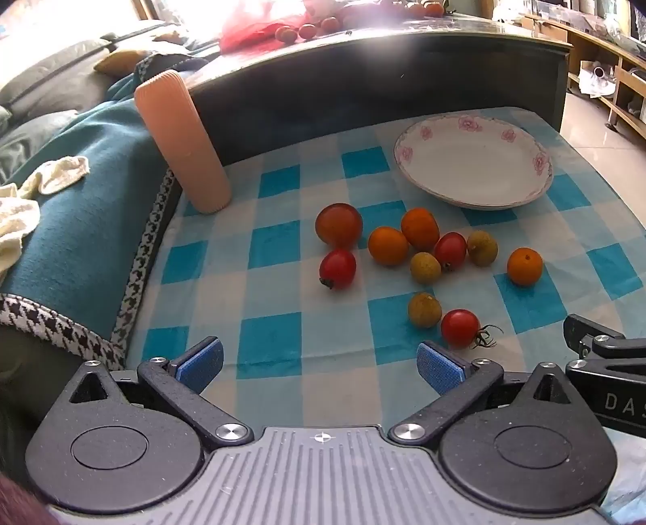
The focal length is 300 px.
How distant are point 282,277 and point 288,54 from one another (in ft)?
0.914

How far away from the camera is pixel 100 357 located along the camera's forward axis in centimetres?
21.9

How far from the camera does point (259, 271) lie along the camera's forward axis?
0.296 metres

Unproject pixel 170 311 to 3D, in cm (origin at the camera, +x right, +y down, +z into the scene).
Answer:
(-16.1, 4.0, 29.0)

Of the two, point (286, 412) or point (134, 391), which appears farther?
point (286, 412)

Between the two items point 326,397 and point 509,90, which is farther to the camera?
point 509,90

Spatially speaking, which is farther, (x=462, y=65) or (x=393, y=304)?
(x=462, y=65)

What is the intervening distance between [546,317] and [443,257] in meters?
0.104

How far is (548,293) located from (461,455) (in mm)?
227

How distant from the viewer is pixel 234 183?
40.9cm

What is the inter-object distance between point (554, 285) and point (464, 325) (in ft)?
0.355

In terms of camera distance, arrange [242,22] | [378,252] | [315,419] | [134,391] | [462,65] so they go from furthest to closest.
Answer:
[242,22], [462,65], [378,252], [315,419], [134,391]

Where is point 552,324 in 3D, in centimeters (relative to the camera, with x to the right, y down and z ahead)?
(18.6, 4.2, 18.8)

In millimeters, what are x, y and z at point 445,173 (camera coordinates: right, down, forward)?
(140, -113, 308)

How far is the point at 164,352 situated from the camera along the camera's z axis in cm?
25.9

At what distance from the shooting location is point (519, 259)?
0.679 ft

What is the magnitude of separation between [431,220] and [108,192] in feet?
1.098

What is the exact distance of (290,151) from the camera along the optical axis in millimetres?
419

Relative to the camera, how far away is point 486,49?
0.287 meters

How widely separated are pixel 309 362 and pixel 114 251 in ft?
0.759

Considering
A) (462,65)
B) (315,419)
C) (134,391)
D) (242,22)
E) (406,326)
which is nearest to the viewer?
(134,391)

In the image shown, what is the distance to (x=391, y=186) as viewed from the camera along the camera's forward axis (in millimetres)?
328

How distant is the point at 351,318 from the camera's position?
243mm
